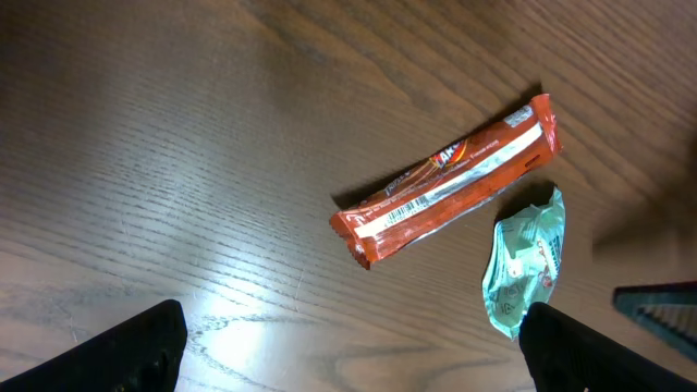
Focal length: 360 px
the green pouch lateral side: right
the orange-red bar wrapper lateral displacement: right 7.6 centimetres
